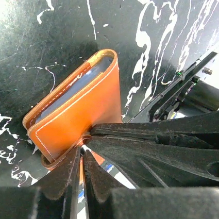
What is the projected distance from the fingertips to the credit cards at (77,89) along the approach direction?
approximately 1.9 cm
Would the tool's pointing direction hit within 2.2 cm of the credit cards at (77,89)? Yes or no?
no
